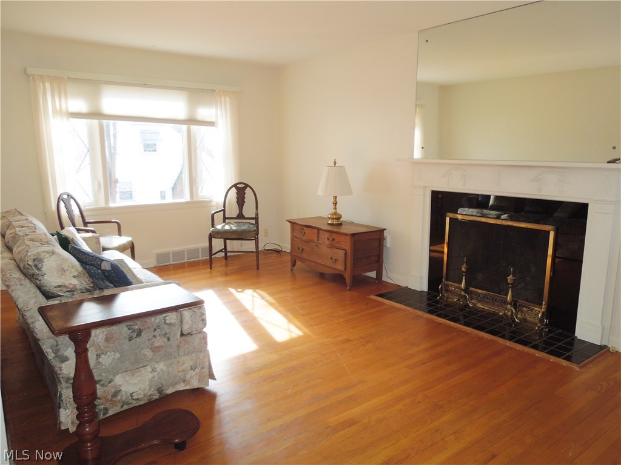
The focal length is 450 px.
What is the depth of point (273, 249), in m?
5.929
